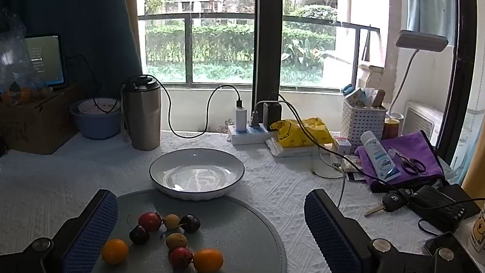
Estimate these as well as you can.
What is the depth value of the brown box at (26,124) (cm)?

Estimated at 50.9 centimetres.

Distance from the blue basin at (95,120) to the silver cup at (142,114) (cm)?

Roughly 13.6 centimetres.

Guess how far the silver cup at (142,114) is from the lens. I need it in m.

Maybe 0.572 metres.

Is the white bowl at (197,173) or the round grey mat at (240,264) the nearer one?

The round grey mat.

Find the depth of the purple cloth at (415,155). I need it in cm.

About 43.4 centimetres from the camera.

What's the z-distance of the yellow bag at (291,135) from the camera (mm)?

Around 553 millimetres.

